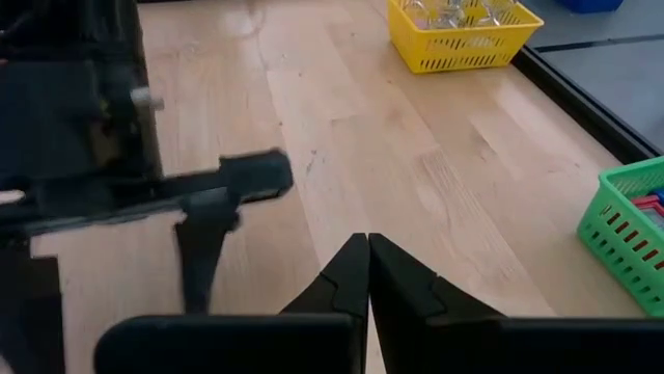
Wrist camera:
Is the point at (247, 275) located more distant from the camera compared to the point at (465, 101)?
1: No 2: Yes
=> 1
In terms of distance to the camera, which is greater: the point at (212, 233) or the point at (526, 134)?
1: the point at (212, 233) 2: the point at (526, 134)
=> 2
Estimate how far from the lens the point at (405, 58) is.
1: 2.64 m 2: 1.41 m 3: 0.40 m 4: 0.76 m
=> 3
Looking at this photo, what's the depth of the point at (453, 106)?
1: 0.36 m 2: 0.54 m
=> 1
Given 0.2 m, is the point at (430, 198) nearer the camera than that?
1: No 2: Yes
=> 1
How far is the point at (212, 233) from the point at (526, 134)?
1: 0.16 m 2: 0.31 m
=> 2
